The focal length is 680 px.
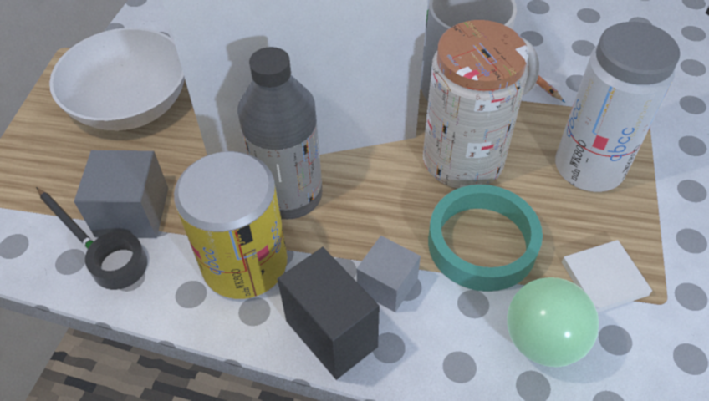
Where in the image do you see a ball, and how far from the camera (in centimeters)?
(553,322), 48.5 centimeters

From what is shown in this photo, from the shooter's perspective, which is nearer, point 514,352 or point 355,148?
point 514,352

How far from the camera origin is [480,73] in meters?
0.52

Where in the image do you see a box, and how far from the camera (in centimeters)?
[329,312], 48.1 centimeters

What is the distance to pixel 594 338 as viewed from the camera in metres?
0.50

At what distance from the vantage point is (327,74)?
1.905 feet

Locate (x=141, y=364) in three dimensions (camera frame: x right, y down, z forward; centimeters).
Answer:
(-39.9, 30.8, 128.0)

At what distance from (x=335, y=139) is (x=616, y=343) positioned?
0.30 m

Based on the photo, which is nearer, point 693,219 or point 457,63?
point 457,63

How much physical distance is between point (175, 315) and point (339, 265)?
154mm

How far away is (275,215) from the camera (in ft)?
1.69

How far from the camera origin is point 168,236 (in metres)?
0.61

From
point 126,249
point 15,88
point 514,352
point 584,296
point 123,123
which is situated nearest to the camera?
point 584,296

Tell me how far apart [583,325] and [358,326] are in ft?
0.53

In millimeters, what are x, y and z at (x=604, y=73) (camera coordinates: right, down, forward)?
(194, -99, 532)

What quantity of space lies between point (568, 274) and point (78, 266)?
421mm

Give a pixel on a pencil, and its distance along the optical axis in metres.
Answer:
(65, 218), 0.611 metres

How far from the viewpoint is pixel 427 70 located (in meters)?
0.67

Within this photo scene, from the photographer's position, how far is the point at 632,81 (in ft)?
1.70

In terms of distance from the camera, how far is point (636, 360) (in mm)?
533
